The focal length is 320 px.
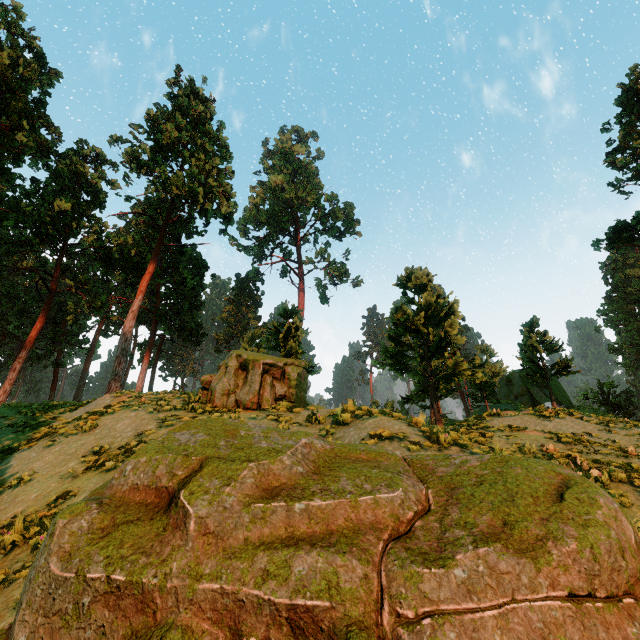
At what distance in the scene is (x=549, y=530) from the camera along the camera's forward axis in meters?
2.42

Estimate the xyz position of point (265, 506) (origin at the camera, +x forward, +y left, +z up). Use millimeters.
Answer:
(2643, 450, -1540)

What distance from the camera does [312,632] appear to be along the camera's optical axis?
2.04 m

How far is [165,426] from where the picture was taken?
1040cm

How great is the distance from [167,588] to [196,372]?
77.4 meters

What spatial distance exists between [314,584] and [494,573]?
47.4 inches

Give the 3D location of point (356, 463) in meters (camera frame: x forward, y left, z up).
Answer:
(3.39, -0.39, -1.52)

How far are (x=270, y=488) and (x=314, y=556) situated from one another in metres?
0.71

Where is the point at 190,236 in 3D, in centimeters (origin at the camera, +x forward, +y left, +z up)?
(4038, 1634, 1054)

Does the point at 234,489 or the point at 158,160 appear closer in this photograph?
the point at 234,489

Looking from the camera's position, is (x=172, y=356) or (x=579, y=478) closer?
(x=579, y=478)

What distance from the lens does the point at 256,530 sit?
8.22 feet

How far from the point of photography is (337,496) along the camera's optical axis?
2.77m

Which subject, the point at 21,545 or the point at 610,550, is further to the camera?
the point at 21,545

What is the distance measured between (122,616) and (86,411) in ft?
43.0

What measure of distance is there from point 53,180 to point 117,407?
30664mm

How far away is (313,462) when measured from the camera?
331 centimetres

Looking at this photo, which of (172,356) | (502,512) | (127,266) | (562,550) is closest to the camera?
(562,550)

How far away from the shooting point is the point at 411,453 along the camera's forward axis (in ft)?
25.6

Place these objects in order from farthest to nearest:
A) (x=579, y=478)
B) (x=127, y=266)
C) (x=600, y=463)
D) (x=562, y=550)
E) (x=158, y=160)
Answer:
(x=127, y=266) → (x=158, y=160) → (x=600, y=463) → (x=579, y=478) → (x=562, y=550)

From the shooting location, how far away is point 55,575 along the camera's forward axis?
7.97ft

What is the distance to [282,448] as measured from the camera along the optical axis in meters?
3.36

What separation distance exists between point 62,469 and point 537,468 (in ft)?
37.2
